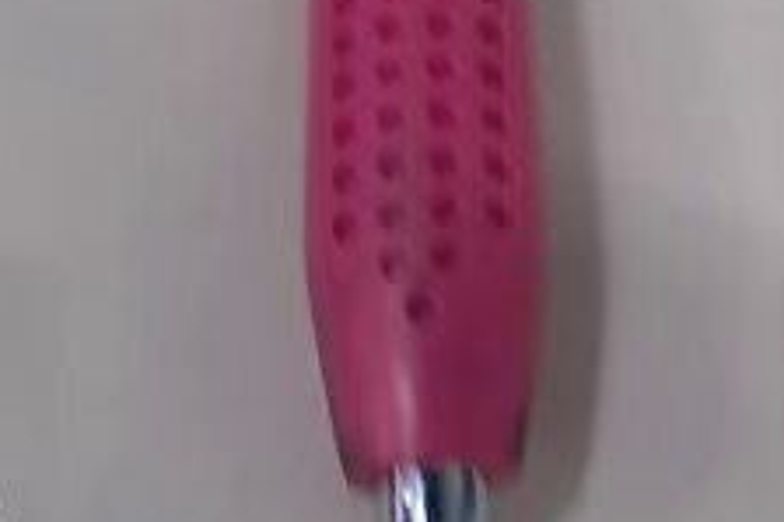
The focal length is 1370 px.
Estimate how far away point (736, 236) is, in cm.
12.2
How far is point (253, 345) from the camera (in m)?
0.123
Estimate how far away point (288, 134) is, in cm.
13.0
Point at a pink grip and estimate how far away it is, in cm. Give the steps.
Location: (421, 54)
Edges: (313, 21), (527, 19)
Span in pixels = sqrt((527 - 313)^2 + (21 - 19)^2) = 214 px
Actual span ≈ 1.8 cm
Depth = focal length * actual span / span in pixels = 1370 * 1.8 / 214 = 11.5 cm
